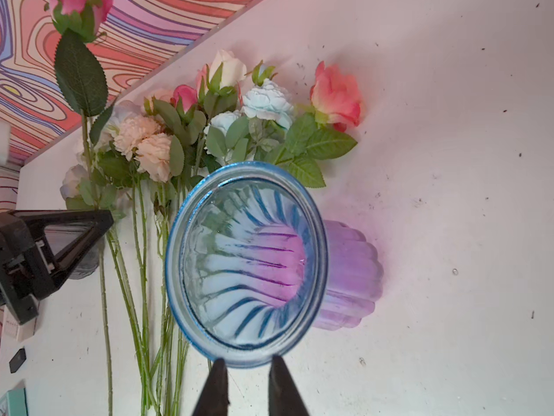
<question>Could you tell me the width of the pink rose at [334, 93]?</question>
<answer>Close to 6.2 cm.</answer>
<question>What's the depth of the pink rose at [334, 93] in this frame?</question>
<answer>Around 32.9 cm.</answer>
